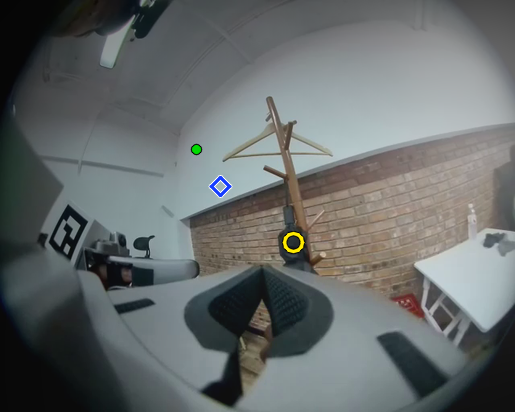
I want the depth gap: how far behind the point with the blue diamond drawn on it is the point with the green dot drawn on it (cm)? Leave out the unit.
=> 34.0
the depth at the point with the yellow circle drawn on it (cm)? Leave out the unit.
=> 30.1
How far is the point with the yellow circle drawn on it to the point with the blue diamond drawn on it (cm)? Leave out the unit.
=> 90.8
